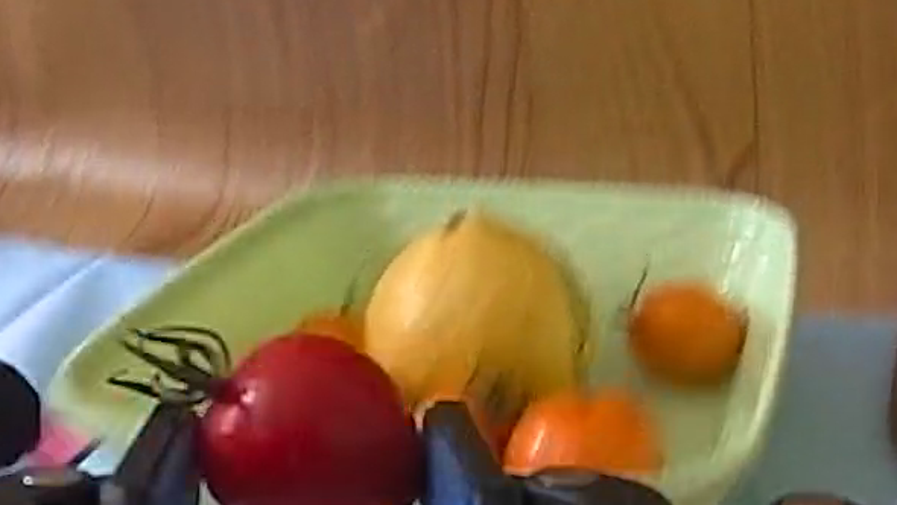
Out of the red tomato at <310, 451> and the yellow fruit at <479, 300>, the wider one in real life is the yellow fruit.
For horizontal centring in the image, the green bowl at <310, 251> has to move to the right.
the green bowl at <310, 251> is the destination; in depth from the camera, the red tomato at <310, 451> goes farther
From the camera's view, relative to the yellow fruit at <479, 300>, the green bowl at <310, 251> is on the left.
